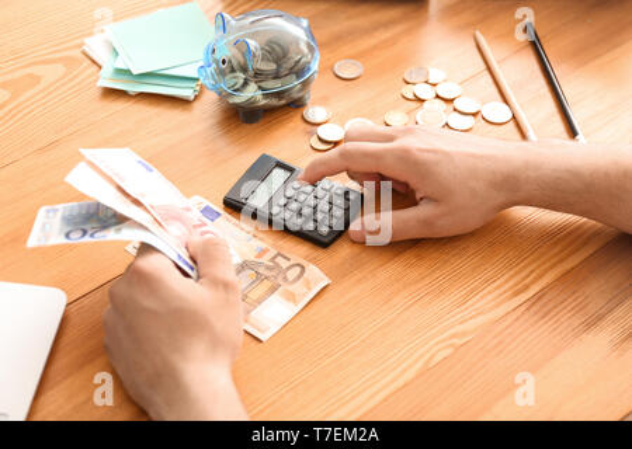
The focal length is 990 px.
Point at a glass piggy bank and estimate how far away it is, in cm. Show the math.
Pixel: (260, 62)
Edge pixels: (198, 72), (318, 52)
Apparent span = sqrt((318 - 198)^2 + (72 - 52)^2) = 122 px
Real span ≈ 10.6 cm
Distance from the camera = focal length * real span / apparent span = 990 * 10.6 / 122 = 86.0 cm
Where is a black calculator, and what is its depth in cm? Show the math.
Pixel: (294, 201)
Edge pixels: (235, 184), (354, 218)
Apparent span = sqrt((354 - 235)^2 + (218 - 184)^2) = 124 px
Real span ≈ 10.2 cm
Distance from the camera = focal length * real span / apparent span = 990 * 10.2 / 124 = 81.4 cm
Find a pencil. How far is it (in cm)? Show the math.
Pixel: (554, 83)
Edge pixels: (527, 23), (582, 142)
Apparent span = sqrt((582 - 527)^2 + (142 - 23)^2) = 131 px
Real span ≈ 12.0 cm
Distance from the camera = focal length * real span / apparent span = 990 * 12.0 / 131 = 90.7 cm
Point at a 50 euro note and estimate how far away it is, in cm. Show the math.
Pixel: (263, 274)
Edge pixels: (191, 198), (298, 312)
Apparent span = sqrt((298 - 191)^2 + (312 - 198)^2) = 156 px
Real span ≈ 12.1 cm
Distance from the camera = focal length * real span / apparent span = 990 * 12.1 / 156 = 76.8 cm
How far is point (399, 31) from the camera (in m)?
0.971
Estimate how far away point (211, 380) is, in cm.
68.6
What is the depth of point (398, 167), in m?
0.793
